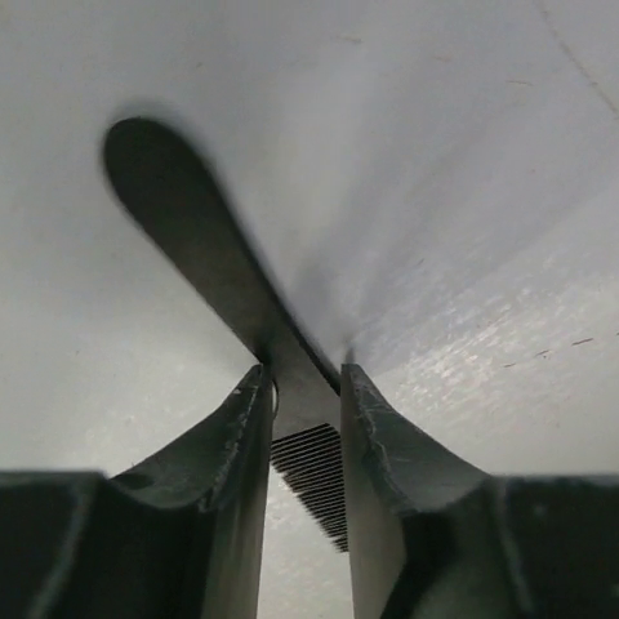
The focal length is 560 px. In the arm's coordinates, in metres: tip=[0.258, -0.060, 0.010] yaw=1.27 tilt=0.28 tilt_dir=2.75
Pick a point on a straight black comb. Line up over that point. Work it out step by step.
Straight black comb: pixel (163, 181)
Going straight down, the gripper lands at: (307, 375)
Error right in the image ≈ -0.030 m
Error up in the image ≈ 0.057 m
Image right, in the arm's axes = (cos(yaw), sin(yaw)) = (cos(1.27), sin(1.27)) = (0.296, 0.955)
Image up, in the arm's axes = (-sin(yaw), cos(yaw)) = (-0.955, 0.296)
Move = error right × image right + error up × image up = -0.030 × (0.296, 0.955) + 0.057 × (-0.955, 0.296) = (-0.063, -0.012) m
Target = tip + move = (0.258, -0.060) + (-0.063, -0.012) = (0.195, -0.072) m
Distance to move = √((-0.063)² + (-0.012)²) = 0.064 m
Lined up before moving (within 0.02 m)? 0.064 ≥ 0.02, so no
